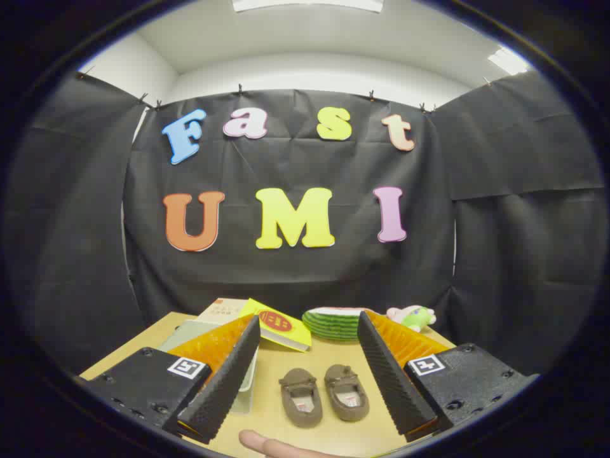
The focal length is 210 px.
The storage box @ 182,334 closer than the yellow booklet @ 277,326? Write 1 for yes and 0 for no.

1

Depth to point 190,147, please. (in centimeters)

It's about 95.6 cm away.

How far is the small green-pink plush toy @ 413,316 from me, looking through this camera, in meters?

Roughly 0.602 m.

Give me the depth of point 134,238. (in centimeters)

Depth: 85.4 cm.

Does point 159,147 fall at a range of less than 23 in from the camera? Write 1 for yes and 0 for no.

0

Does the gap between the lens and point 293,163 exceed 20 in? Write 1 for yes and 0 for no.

1

